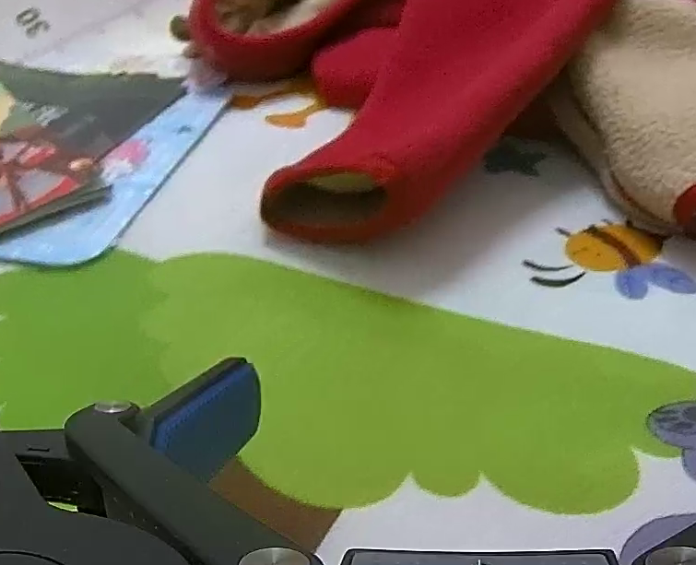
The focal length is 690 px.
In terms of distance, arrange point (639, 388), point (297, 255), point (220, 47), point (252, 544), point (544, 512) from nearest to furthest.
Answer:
point (252, 544) → point (544, 512) → point (639, 388) → point (297, 255) → point (220, 47)

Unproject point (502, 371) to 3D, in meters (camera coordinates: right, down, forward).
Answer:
(0.053, 0.032, 0.236)

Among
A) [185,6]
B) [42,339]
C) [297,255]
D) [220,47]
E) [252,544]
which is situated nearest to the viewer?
[252,544]

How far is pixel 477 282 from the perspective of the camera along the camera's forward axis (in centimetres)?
27.9

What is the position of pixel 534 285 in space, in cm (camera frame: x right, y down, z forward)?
(7.5, 0.2, 27.5)

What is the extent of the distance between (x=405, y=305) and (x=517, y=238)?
0.070m

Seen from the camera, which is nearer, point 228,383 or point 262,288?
point 228,383

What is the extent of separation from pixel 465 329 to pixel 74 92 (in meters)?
0.373

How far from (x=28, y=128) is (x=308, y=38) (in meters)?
0.209

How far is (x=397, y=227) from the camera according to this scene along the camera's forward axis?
28.9cm

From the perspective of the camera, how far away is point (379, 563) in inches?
2.60

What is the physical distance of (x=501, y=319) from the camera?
259 millimetres

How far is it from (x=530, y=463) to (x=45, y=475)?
0.489 feet

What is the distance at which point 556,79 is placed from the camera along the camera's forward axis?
0.352 m

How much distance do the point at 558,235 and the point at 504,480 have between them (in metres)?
0.143

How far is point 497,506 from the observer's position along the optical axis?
19.0 cm

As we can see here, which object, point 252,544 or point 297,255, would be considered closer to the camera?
point 252,544

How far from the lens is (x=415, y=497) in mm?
195

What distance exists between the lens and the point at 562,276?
0.279 meters

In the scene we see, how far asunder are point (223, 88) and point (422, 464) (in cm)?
35.9

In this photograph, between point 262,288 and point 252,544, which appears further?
point 262,288

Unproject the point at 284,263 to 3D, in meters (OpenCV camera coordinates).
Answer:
(-0.027, -0.008, 0.296)

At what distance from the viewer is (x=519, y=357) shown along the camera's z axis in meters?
0.241
